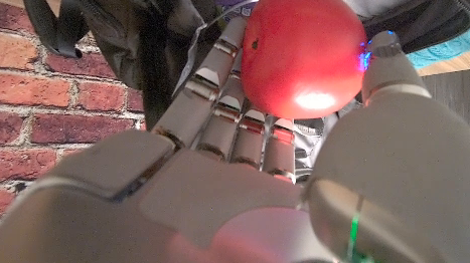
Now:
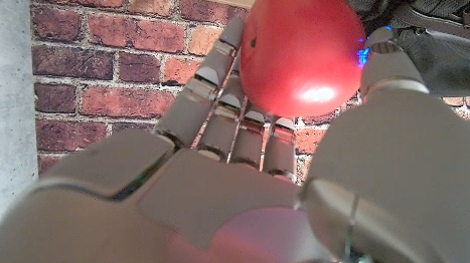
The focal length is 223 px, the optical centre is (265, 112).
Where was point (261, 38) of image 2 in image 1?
moved
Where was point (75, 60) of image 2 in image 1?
out of view
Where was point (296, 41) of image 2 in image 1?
moved
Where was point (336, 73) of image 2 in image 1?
moved
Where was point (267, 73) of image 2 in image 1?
moved
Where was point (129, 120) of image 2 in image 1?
out of view
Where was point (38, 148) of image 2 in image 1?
out of view
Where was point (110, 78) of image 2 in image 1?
out of view
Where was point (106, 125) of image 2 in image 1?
out of view
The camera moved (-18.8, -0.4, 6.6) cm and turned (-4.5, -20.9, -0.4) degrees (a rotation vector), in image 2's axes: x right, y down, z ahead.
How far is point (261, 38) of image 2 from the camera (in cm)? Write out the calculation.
Match in image 1: it moved, so can't triangulate
Estimated depth ≈ 11.5 cm
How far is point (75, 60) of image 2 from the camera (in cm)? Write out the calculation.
Match in image 1: out of view, so can't triangulate
Estimated depth ≈ 45.6 cm
